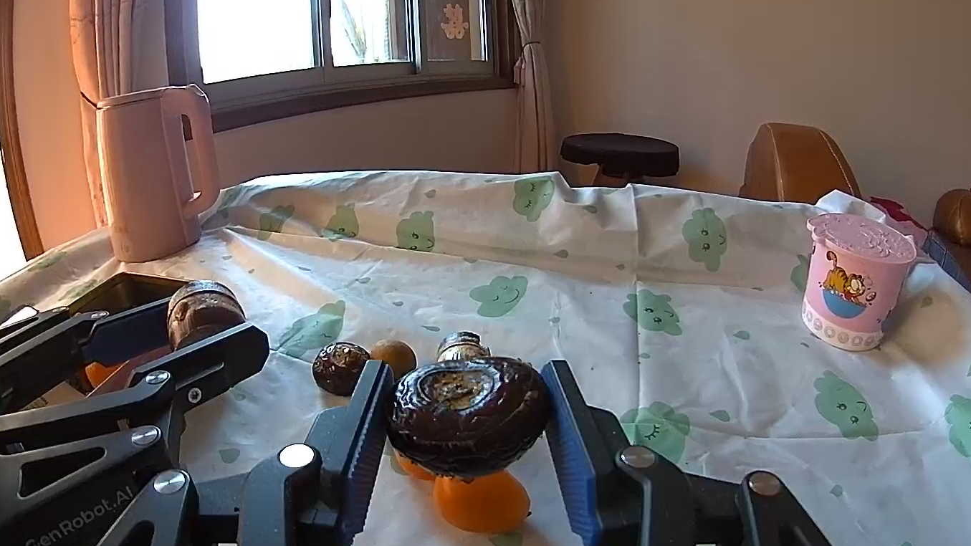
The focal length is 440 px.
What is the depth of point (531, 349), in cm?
28.1
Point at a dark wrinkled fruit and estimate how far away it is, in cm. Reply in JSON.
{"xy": [464, 418], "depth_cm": 9.4}
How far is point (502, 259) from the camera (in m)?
0.41
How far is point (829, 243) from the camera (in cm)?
23.8
